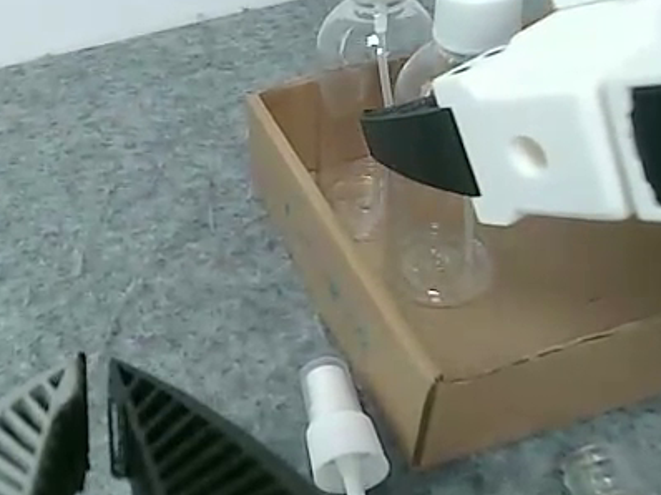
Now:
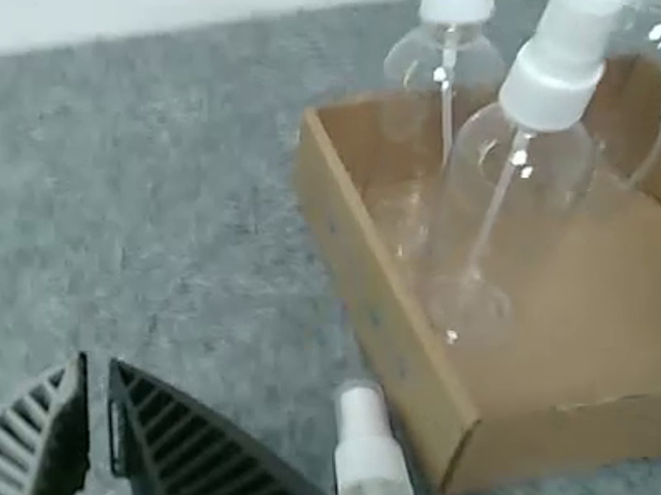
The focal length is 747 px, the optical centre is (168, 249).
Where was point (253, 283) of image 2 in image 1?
[214, 275]
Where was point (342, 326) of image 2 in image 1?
[307, 309]
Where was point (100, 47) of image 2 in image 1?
[50, 63]
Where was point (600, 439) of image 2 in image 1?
[572, 391]
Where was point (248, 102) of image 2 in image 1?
[199, 100]
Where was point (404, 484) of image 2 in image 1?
[378, 458]
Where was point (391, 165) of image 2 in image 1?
[343, 145]
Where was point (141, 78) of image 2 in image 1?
[93, 89]
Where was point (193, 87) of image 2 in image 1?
[144, 92]
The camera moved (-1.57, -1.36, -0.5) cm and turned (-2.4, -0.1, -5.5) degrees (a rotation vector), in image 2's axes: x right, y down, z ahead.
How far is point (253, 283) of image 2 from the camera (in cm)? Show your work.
Same point in image 1: (214, 275)
Lens distortion: small
Without the rotation = (214, 275) rotated by (2.4, 0.1, 5.5) degrees = (214, 248)
Disparity in x = 214 - 253 = -39 px
Pixels from centre = 214 - 168 = 46 px
Depth = (focal length · move right - pixels from centre · move ahead) / disparity = (747 · (-1.57) - 46 · (-0.5)) / (-39) = (-1172.79 - (-23)) / (-39) = -1149.79 / (-39) = 29.5 cm
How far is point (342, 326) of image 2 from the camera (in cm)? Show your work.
Same point in image 1: (307, 309)
Lens distortion: small
Without the rotation = (307, 309) rotated by (2.4, 0.1, 5.5) degrees = (303, 291)
Disparity in x = 303 - 342 = -39 px
Pixels from centre = 303 - 168 = 135 px
Depth = (focal length · move right - pixels from centre · move ahead) / disparity = (747 · (-1.57) - 135 · (-0.5)) / (-39) = (-1172.79 - (-67.5)) / (-39) = -1105.29 / (-39) = 28.3 cm
